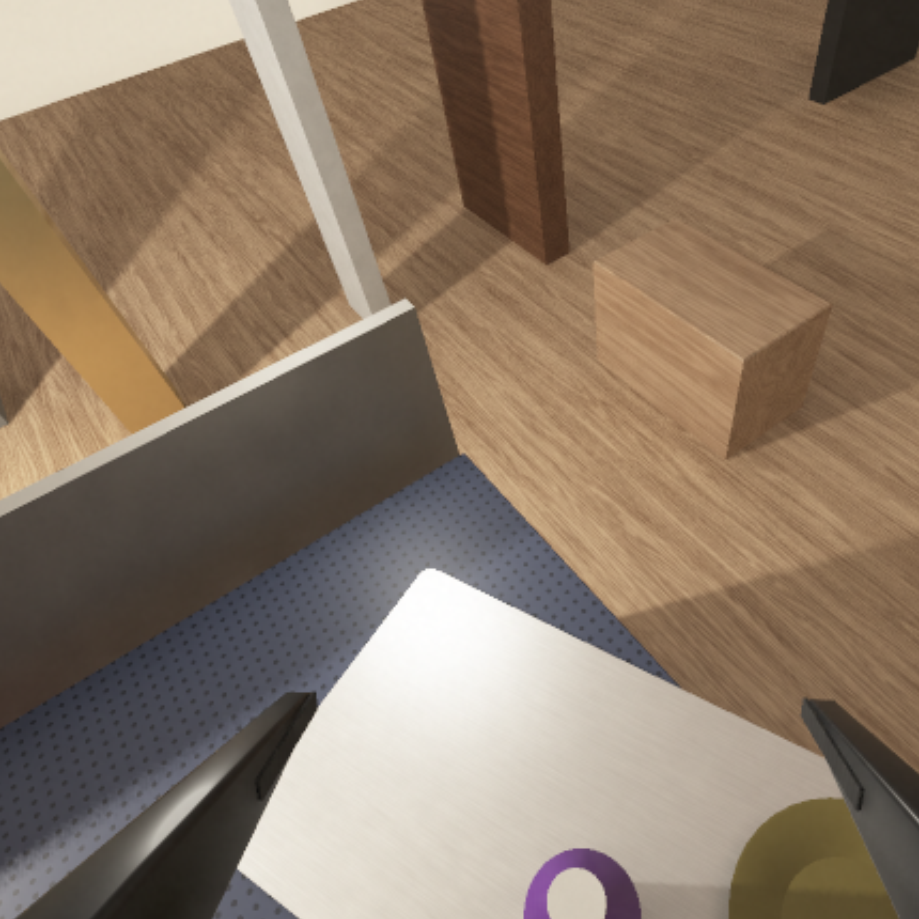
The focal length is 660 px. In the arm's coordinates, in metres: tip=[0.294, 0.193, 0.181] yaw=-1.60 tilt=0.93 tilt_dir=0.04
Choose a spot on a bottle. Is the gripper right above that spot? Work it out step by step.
Bottle: pixel (582, 917)
Where the gripper would land if it went straight down: (598, 883)
Gap right in the image ≈ -0.009 m
Gap up in the image ≈ -0.015 m
Image right, in the arm's axes = (cos(yaw), sin(yaw)) = (cos(-1.60), sin(-1.60)) = (-0.029, -1.000)
Image up, in the arm's axes = (-sin(yaw), cos(yaw)) = (1.000, -0.029)
Move = gap right · image right + gap up · image up = -0.009 · (-0.029, -1.000) + (-0.015) · (1.000, -0.029) = (-0.015, 0.009) m
New position = tip + move = (0.294, 0.193) + (-0.015, 0.009) = (0.279, 0.202) m
Distance to move = √((-0.015)² + 0.009²) = 0.017 m
Lined up (within 0.02 m)? 0.017 < 0.02, so yes
